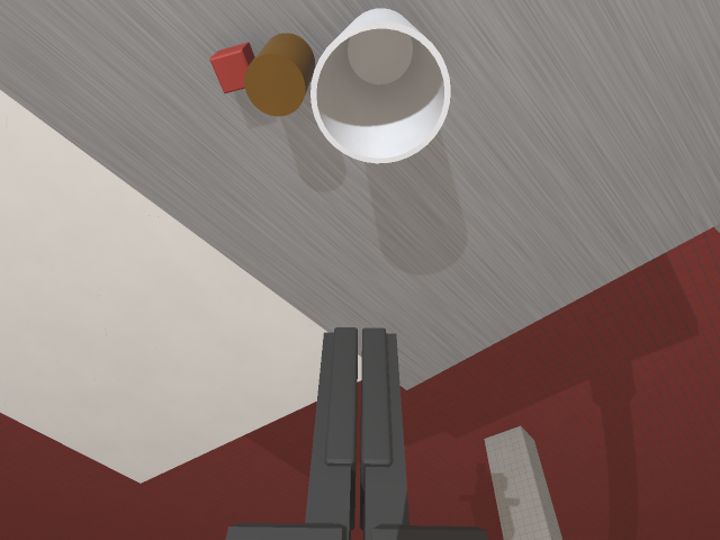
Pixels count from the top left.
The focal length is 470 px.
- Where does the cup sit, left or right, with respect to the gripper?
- Right.
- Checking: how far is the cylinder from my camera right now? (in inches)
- About 10.7 inches.
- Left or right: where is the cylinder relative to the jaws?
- Left.
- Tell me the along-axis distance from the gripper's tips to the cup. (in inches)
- About 9.8 inches.
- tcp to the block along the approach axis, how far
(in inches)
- About 9.5 inches.
